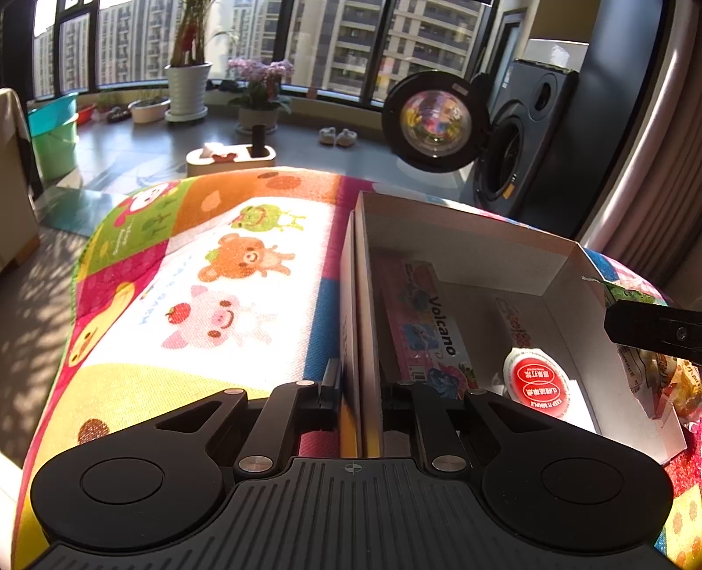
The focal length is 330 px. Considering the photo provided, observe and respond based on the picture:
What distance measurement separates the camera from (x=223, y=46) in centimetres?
174.8

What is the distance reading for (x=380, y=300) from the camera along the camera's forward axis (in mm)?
203

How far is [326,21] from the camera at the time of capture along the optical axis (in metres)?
1.714

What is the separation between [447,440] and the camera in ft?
0.225

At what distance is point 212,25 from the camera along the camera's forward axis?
63.20 inches

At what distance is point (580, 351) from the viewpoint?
0.218 meters

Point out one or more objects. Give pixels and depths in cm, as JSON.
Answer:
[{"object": "Volcano pack", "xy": [428, 324], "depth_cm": 19.7}, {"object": "red-lidded cup", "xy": [537, 383], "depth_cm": 18.7}, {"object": "box", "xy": [482, 245], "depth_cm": 23.5}]

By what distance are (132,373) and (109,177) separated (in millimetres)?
1736

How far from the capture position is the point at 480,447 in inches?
2.91

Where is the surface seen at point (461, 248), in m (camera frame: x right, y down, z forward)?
(0.082, -0.031, 0.236)

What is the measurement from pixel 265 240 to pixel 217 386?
13.1 cm

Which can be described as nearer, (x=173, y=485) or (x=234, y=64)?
(x=173, y=485)

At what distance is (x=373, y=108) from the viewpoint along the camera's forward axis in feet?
6.797

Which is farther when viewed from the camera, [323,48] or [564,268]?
[323,48]

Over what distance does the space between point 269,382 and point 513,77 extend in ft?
4.860

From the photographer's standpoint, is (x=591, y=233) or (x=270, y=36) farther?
(x=270, y=36)

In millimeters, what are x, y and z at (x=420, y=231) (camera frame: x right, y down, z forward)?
(48, -41, 226)

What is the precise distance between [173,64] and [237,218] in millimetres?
2219
